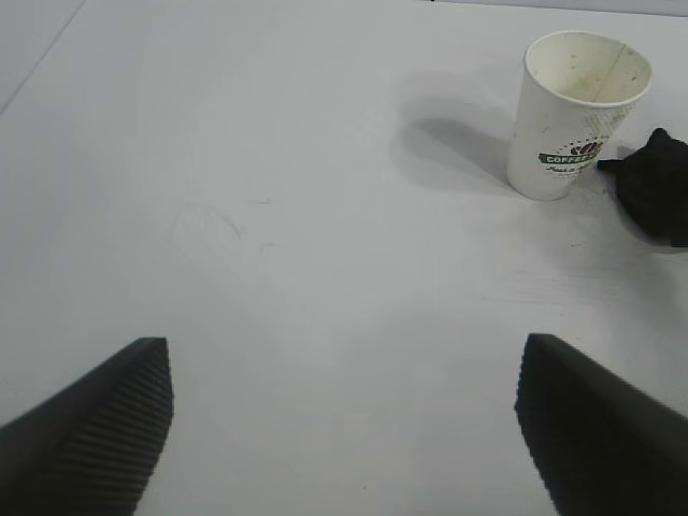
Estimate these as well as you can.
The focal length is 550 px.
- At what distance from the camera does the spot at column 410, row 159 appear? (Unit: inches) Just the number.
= 19.9
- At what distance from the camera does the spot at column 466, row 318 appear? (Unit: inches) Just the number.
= 16.1
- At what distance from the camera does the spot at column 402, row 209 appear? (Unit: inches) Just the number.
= 18.5
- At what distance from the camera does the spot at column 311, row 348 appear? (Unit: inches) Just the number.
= 15.5
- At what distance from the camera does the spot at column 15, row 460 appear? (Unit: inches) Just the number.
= 2.9
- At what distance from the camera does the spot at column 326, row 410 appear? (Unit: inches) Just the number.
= 14.5
